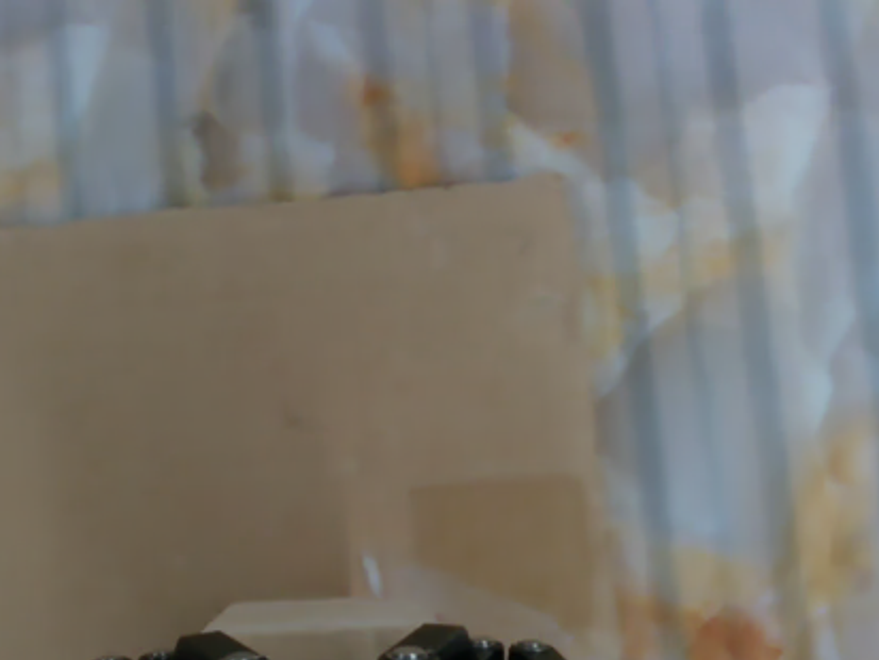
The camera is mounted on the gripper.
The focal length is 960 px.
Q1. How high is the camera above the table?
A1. About 13.7 in

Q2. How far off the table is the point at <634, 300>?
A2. About 0.0 in

